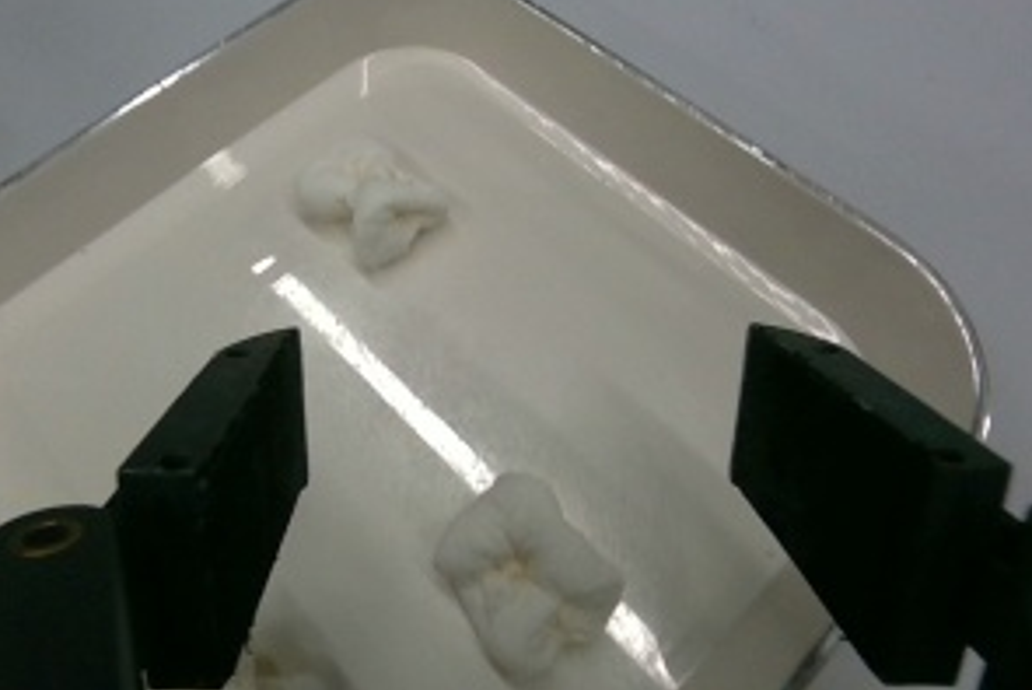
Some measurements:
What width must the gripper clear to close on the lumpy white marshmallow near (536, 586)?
0.024 m
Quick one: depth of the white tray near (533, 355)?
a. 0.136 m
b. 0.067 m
a
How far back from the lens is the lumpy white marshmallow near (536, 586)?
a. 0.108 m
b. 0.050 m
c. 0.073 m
a
